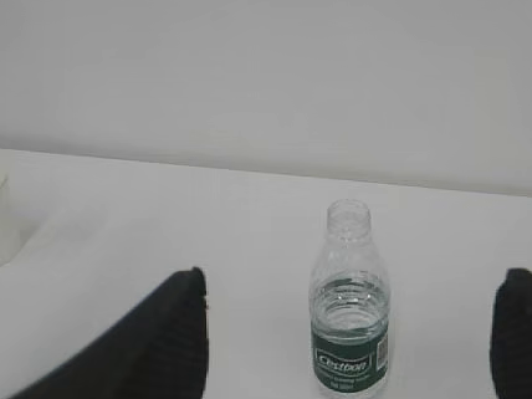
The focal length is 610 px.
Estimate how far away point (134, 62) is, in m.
0.714
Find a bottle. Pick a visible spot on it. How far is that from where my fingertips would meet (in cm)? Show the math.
Where the fingertips would meet: at (345, 294), depth ≈ 12.1 cm
Bottle: at (349, 287), depth ≈ 42.8 cm
Ahead = object depth − fingertip depth = 42.8 − 12.1 = 30.7 cm
Right of the fingertips ≈ 0.0 cm
Down from the fingertips ≈ 6.0 cm
Straight-line distance = √(ahead² + right² + down²) = √(30.7² + 0.0² + 6.0²) = 31.3 cm
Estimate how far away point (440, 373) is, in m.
0.506
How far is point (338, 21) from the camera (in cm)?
63.5
